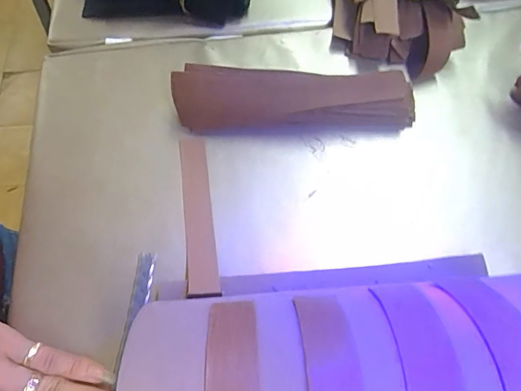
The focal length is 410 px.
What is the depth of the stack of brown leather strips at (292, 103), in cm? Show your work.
Opposite edges: (173, 98), (414, 98)
Physical size ≈ 17.7 cm
Size in the image = 414 - 173 = 241 px
Depth = focal length × physical size / size in the image = 410 × 17.7 / 241 = 30.1 cm
